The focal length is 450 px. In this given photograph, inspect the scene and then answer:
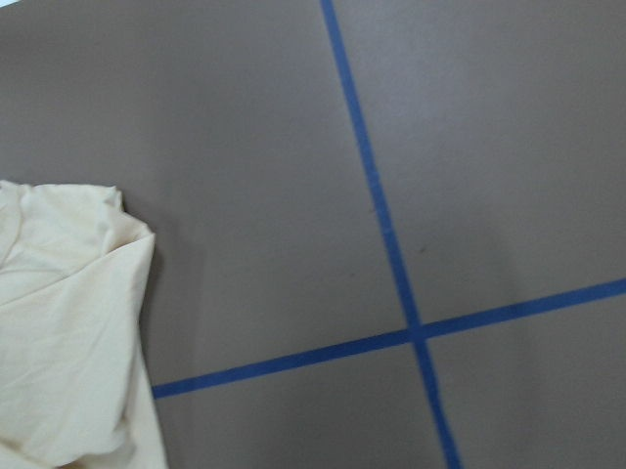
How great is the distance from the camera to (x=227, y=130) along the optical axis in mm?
379

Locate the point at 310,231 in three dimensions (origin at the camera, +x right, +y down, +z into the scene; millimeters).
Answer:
(-3, -1, 349)

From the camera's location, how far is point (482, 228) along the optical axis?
0.326 metres

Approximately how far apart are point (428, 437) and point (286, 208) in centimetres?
19.4

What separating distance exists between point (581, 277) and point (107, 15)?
0.461 m

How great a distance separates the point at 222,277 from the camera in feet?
1.167

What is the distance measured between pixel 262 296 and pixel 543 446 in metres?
0.216

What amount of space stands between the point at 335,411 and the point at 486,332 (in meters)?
0.119

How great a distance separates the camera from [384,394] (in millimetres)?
317

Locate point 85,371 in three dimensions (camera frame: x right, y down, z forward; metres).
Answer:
(-0.179, 0.109, 0.353)

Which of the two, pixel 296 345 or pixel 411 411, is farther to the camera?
pixel 296 345

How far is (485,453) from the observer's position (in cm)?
29.8

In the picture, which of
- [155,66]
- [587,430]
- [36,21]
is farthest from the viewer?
[36,21]

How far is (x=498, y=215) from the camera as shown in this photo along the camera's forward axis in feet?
1.066

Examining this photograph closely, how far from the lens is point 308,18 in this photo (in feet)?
1.262

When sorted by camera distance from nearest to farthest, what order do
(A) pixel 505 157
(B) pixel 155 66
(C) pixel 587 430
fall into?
(C) pixel 587 430
(A) pixel 505 157
(B) pixel 155 66

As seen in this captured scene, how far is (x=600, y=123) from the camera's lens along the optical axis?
32.3 centimetres

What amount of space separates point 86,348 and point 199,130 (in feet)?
0.651

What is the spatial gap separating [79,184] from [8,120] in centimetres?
10.8

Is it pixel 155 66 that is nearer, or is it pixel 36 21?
pixel 155 66

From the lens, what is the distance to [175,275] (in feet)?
1.194

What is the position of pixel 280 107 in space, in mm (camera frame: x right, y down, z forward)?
(-28, -104, 374)

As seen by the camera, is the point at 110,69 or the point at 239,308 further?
the point at 110,69
